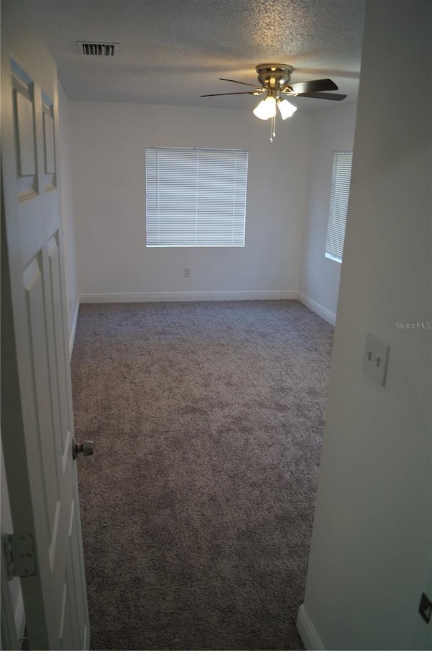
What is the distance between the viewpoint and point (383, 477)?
137cm

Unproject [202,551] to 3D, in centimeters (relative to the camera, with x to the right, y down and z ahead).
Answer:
(-7, 110, 233)

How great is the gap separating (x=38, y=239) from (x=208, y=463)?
2.24m

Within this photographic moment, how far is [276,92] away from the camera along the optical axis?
348 centimetres

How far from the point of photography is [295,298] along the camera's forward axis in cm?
670

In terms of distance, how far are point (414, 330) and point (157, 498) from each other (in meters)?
1.93

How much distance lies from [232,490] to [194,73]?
9.82 ft

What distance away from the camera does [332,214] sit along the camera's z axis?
5641mm

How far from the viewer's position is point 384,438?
4.45 feet

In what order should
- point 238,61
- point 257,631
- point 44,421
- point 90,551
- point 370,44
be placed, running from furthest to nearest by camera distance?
1. point 238,61
2. point 90,551
3. point 257,631
4. point 370,44
5. point 44,421

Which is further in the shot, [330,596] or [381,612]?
[330,596]

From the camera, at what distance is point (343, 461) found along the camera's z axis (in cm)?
161

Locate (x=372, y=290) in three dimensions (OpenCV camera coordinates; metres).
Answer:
(0.46, -0.10, 1.39)

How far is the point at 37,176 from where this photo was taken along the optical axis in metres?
1.03

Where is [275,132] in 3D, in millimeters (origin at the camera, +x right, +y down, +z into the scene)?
(747, -2415, 5980)

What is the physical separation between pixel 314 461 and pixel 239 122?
4426 millimetres

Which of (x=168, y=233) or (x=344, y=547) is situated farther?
(x=168, y=233)

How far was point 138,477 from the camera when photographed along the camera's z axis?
9.30ft

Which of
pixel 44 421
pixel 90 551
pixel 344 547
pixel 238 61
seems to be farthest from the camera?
pixel 238 61

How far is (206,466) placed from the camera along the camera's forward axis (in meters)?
2.95

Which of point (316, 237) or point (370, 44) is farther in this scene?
point (316, 237)

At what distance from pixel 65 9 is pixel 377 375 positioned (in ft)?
7.08

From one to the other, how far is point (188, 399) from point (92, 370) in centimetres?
101
